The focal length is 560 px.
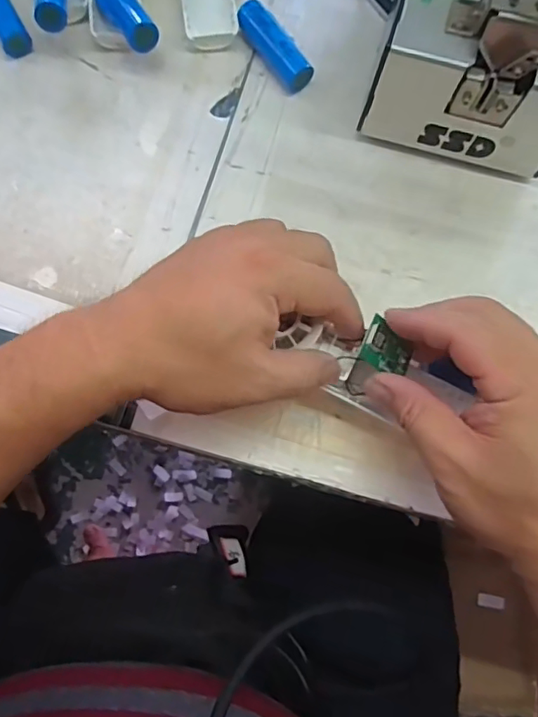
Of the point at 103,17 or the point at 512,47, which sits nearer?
the point at 512,47

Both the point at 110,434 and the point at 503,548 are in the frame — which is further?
the point at 110,434

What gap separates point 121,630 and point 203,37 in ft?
1.35

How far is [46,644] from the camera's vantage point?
0.35 meters

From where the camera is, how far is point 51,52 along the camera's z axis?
405 millimetres

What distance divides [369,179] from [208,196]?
0.11 meters

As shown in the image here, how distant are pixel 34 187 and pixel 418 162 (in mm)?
265

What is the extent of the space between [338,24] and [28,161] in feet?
0.83

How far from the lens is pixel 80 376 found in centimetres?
24.8

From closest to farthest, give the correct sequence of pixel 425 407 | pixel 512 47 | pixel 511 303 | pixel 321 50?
pixel 425 407, pixel 512 47, pixel 511 303, pixel 321 50

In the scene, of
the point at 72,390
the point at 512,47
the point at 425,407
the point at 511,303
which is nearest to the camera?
the point at 72,390

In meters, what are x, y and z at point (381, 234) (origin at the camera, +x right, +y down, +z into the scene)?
(0.074, -0.082, 0.383)

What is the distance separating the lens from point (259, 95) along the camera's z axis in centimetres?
40.9

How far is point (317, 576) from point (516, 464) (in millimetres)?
277

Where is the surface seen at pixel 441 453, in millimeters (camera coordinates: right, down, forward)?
(80, 45, 271)

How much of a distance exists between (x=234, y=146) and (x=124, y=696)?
353 mm

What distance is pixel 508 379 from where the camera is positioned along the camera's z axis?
25.5cm

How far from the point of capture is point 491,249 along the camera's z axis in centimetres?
38.5

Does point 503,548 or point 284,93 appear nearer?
point 503,548

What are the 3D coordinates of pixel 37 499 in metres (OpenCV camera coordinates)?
(-0.418, 0.254, 0.976)

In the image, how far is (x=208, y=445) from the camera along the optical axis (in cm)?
33.8

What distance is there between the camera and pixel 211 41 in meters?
0.41

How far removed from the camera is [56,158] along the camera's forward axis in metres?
0.38
